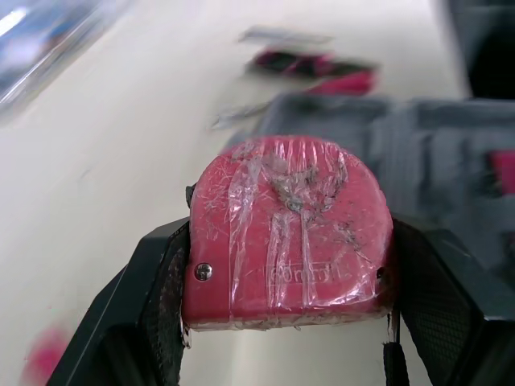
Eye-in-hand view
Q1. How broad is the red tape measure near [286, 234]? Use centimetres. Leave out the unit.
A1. 5.3

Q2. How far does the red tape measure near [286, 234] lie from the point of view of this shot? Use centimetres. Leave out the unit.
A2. 8.1

